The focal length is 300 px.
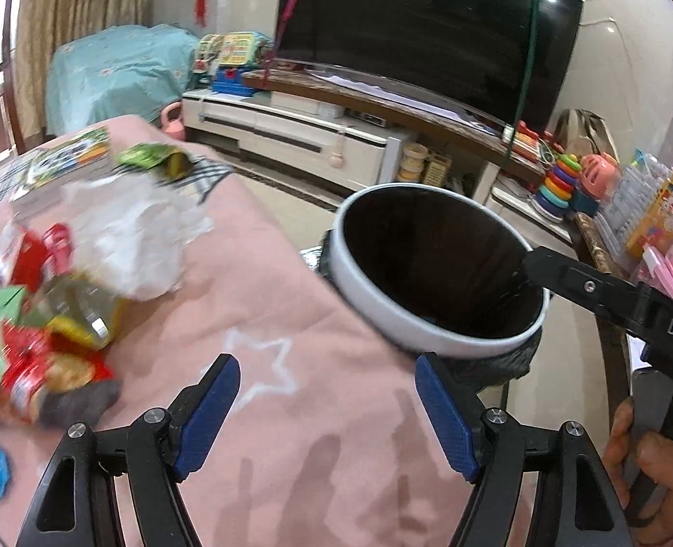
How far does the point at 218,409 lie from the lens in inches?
3.44

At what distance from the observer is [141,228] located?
147mm

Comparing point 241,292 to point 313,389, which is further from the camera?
point 241,292

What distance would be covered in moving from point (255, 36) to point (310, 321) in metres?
1.499

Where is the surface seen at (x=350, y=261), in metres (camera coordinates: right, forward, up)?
(0.010, 0.202, 0.008)

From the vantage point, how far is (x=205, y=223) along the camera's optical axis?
19.0 centimetres

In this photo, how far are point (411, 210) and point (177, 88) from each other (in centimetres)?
161.9

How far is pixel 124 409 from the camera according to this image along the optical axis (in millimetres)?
126

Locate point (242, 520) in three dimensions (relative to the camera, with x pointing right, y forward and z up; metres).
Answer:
(-0.045, 0.103, -0.122)

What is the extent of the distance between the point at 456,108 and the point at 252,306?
1.132 meters

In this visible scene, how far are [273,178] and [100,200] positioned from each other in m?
1.190

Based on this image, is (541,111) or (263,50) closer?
(541,111)

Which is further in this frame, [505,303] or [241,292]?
[505,303]

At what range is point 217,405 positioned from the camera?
0.087 metres

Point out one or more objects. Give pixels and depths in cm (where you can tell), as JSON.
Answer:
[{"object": "TV", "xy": [426, 31]}, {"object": "green wrapper", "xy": [147, 156], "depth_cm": 28.0}, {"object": "book", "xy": [60, 166]}, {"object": "pink-covered table", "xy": [291, 300], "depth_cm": 19.8}]

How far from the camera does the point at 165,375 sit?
5.85 inches

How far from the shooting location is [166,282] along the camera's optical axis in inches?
6.41

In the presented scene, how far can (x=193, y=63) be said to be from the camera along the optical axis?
46.66 inches
